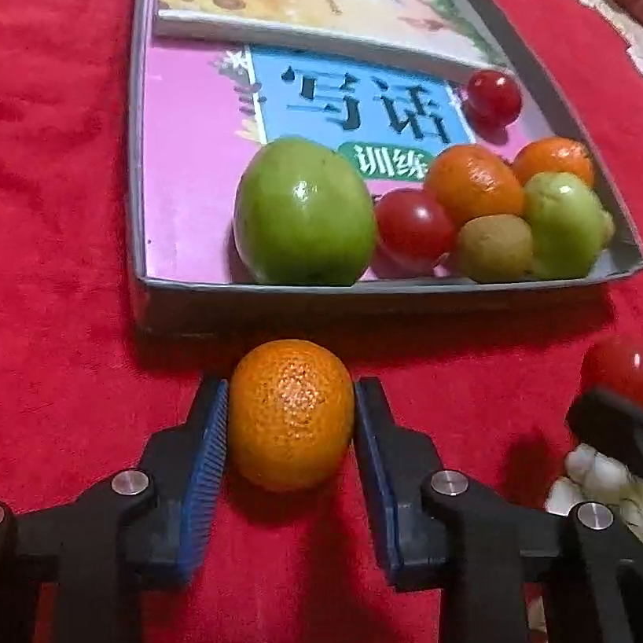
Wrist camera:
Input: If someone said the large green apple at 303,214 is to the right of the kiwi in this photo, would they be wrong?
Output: Yes.
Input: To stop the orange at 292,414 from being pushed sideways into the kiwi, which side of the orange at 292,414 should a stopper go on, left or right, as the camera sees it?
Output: Right.
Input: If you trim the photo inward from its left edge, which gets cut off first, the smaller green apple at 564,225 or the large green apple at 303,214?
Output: The large green apple.
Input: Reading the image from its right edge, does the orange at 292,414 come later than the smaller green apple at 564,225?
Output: Yes.
